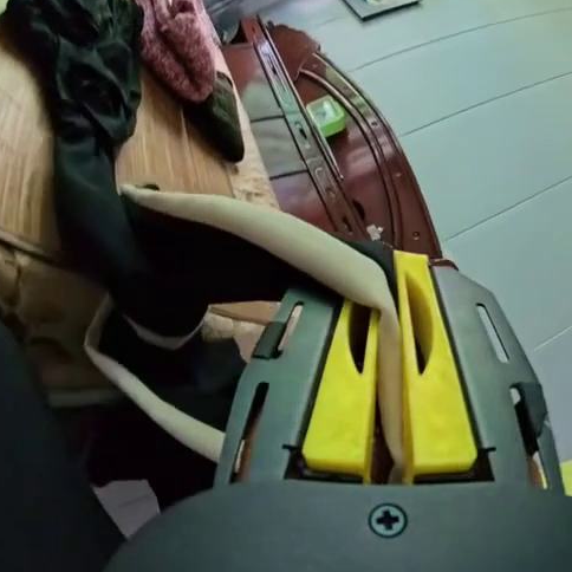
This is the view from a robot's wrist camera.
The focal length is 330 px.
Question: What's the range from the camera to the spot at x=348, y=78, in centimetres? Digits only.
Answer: 160.8

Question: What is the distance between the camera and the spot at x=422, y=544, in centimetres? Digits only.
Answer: 4.2

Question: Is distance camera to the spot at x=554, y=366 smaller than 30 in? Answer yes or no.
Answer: no

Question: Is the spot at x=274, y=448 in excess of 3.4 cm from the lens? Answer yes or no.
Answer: yes

